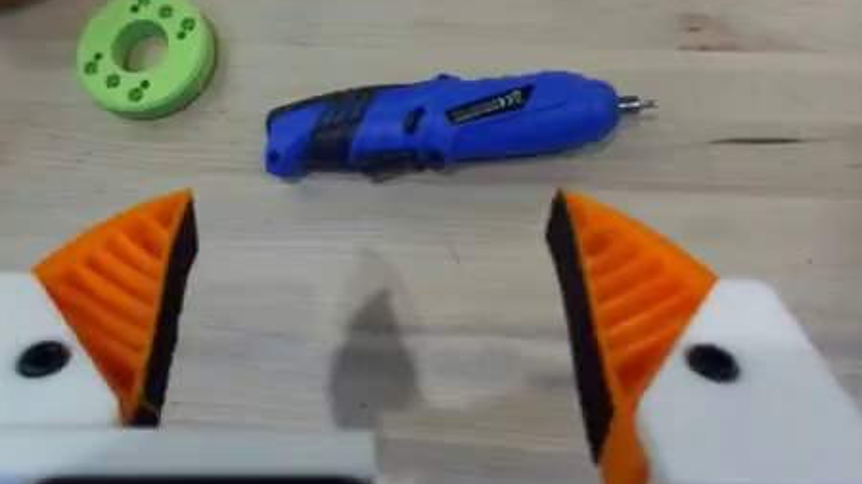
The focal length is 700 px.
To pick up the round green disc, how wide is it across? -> 3.4 inches
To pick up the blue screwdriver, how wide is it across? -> 1.9 inches
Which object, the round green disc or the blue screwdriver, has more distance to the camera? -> The round green disc
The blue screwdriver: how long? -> 8.8 inches
